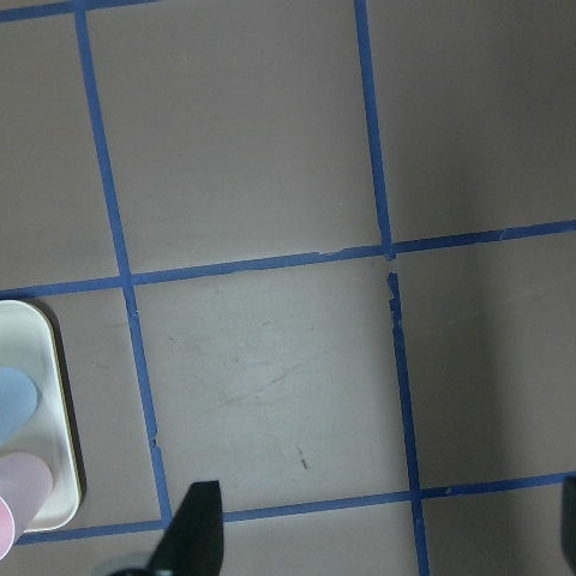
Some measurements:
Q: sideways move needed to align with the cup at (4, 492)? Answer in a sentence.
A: The lateral move that lines the hand up with the cup at (4, 492) is 0.299 m left.
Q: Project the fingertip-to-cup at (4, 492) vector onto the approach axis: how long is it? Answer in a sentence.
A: The axial distance from the jaws to the cup at (4, 492) is 0.284 m.
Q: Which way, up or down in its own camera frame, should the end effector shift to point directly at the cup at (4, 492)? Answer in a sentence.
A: To face the cup at (4, 492) head-on, the arm should shift in its camera frame down.
